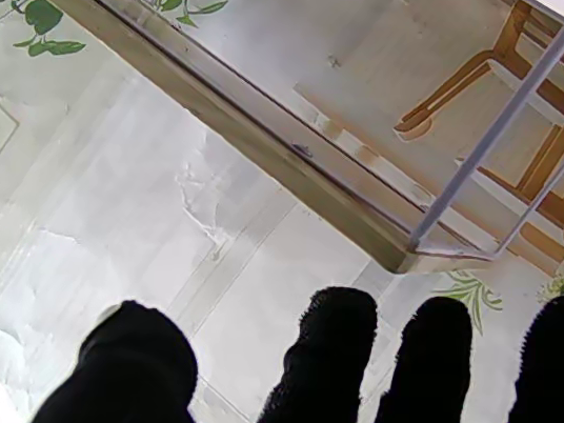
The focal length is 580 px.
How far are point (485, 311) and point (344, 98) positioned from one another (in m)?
0.328

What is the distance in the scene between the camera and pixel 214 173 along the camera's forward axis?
2.530ft

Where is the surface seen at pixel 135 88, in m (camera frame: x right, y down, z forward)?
(-0.196, -0.165, 0.845)

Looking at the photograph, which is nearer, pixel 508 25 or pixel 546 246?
pixel 546 246

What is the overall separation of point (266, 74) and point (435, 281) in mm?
357

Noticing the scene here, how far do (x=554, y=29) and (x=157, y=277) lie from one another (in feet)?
1.945

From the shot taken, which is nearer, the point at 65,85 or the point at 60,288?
the point at 60,288

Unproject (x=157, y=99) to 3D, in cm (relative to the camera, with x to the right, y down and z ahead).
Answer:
(-16.3, -14.9, 82.7)

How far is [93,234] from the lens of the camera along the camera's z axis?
2.694 feet

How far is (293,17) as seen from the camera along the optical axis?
0.794m

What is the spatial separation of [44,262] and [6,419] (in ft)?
0.731

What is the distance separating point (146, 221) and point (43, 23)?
0.369m

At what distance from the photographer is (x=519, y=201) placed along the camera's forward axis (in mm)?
675

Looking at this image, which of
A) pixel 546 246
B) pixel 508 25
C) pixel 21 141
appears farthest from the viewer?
pixel 21 141

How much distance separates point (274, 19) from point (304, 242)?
0.310 metres

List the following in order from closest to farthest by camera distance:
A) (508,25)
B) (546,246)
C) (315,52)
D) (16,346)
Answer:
1. (546,246)
2. (508,25)
3. (315,52)
4. (16,346)

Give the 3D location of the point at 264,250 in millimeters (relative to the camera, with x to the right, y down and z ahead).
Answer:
(-19, 51, 725)

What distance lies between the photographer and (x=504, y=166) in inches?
27.23

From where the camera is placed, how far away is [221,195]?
29.95 inches

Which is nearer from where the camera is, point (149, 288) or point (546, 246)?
point (546, 246)

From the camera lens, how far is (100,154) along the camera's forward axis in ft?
2.767

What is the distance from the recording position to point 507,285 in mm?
629

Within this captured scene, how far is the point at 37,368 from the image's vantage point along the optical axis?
820 mm
